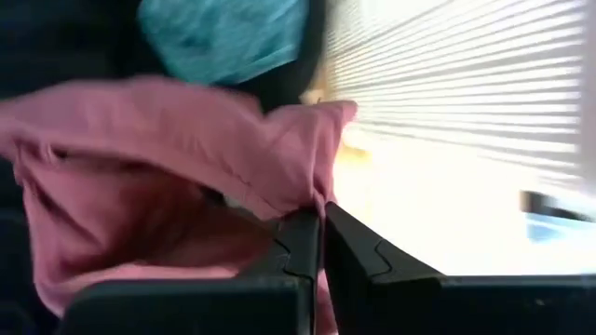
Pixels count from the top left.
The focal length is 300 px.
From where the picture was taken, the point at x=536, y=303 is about 3.5 centimetres away.
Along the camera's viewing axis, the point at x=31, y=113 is 13.9 centimetres out.
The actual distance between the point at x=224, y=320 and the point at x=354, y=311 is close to 4.1 centimetres.
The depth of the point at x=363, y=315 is 6.2 centimetres.
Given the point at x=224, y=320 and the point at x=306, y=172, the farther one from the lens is the point at x=306, y=172.
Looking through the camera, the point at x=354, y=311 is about 6.8 centimetres away.
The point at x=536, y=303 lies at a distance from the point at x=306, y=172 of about 7.9 centimetres.
